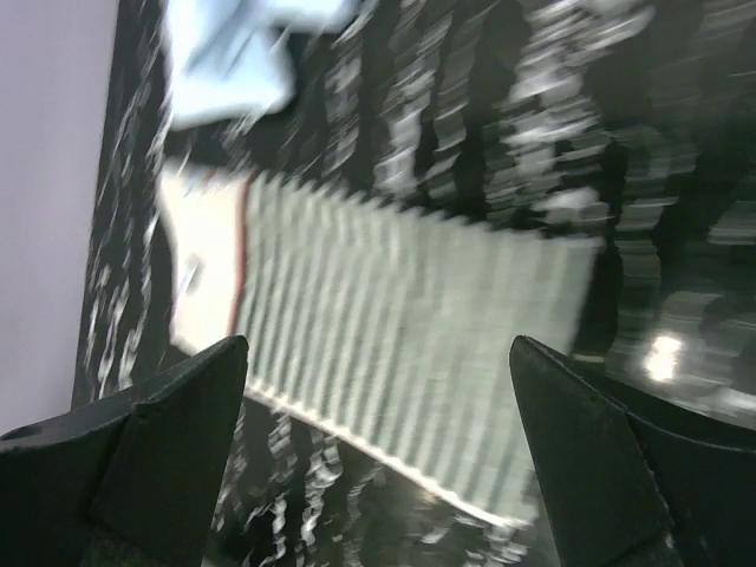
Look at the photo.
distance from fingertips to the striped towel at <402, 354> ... 21.1 centimeters
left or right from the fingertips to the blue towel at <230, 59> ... Left
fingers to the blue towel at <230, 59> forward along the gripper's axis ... 34.0 centimeters
